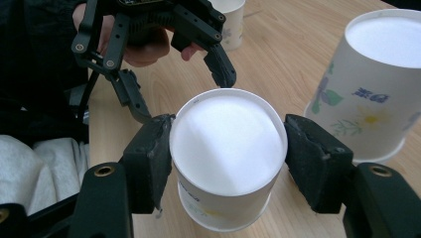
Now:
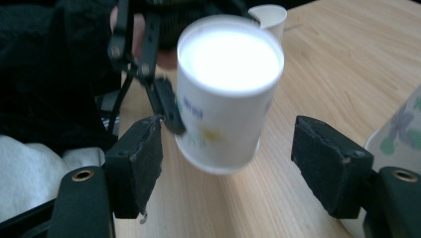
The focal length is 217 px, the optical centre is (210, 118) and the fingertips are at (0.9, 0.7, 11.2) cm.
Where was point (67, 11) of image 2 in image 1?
[26, 3]
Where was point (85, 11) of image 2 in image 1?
[46, 4]
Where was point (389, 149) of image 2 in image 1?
[316, 108]
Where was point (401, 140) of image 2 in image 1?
[323, 100]
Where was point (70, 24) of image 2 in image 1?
[31, 17]
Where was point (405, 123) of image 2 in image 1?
[324, 85]
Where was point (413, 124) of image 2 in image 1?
[328, 85]
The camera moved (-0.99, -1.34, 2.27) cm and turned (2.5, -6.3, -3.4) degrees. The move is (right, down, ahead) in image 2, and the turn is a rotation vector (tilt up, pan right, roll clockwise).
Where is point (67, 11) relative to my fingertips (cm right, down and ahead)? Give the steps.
Match in image 1: (26, 3)
Lens distortion: small
Corrected for the turn = (26, 3) rotated by (-2.5, 6.3, 3.4) degrees = (73, 14)
Parallax in x = 73 - 67 = 6 px, too small to triangulate
Depth ≈ 24.1 cm
Right of the camera ≈ -16.1 cm
Down from the camera ≈ -12.1 cm
Offset = (right, down, depth) - fingertips = (-16.1, -12.1, 24.1) - (0.9, 0.7, 11.2) = (-17.0, -12.8, 12.9) cm
Between the fingers? no
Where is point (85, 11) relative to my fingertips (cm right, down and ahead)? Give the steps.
Match in image 1: (46, 4)
Lens distortion: small
Corrected for the turn = (46, 4) rotated by (-2.5, 6.3, 3.4) degrees = (90, 15)
Parallax in x = 90 - 85 = 5 px, too small to triangulate
Depth ≈ 24.6 cm
Right of the camera ≈ -14.3 cm
Down from the camera ≈ -12.4 cm
Offset = (right, down, depth) - fingertips = (-14.3, -12.4, 24.6) - (0.9, 0.7, 11.2) = (-15.2, -13.1, 13.4) cm
Between the fingers? no
